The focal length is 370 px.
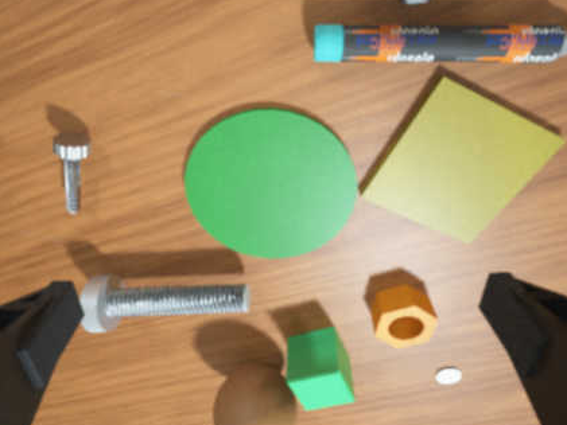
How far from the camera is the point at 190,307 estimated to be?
0.826ft

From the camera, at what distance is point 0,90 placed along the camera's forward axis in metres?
0.199

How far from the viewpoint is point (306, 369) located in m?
0.276

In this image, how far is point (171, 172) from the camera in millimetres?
225

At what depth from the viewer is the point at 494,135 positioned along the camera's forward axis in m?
0.199

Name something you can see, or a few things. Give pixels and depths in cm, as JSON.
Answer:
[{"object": "tile", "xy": [458, 162], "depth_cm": 20.9}, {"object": "bolt", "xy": [72, 152], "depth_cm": 19.9}, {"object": "coaster", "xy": [271, 183], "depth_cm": 22.2}, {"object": "marker", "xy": [445, 42], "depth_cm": 16.4}, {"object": "nut", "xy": [406, 326], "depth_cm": 28.1}, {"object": "cube", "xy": [319, 369], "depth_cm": 27.2}]

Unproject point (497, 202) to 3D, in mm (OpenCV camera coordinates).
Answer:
(127, -7, 223)

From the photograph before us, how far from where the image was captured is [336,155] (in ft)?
0.690

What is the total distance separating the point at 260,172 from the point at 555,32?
0.156 m

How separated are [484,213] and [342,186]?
8.8 centimetres

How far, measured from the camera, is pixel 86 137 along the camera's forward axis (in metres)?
0.210

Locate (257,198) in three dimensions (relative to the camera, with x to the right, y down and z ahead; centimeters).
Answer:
(-1.6, -0.9, 22.8)

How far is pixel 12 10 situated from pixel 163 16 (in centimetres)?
7.5

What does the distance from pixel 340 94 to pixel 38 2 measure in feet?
0.513

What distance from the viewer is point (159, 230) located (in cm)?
25.0
